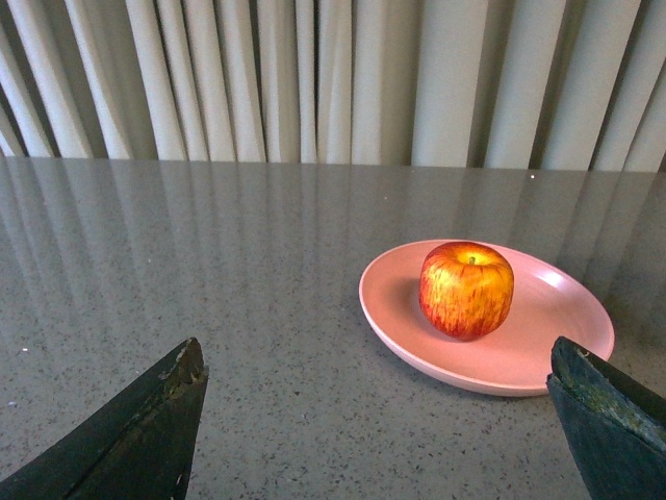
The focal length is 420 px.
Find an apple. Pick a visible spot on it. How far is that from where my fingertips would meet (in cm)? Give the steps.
Where the fingertips would meet: pixel (369, 343), depth ≈ 10.2 cm
Apple: pixel (465, 283), depth ≈ 29.0 cm
Ahead = object depth - fingertip depth = 29.0 - 10.2 = 18.8 cm
Right of the fingertips ≈ 8.4 cm
Down from the fingertips ≈ -0.2 cm
Total distance = √(ahead² + right² + down²) = √(18.8² + 8.4² + (-0.2)²) = 20.6 cm
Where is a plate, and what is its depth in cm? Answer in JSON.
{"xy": [505, 364], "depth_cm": 30.6}
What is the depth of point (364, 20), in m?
0.614
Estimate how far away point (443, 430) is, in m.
0.259
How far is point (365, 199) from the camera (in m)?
0.601
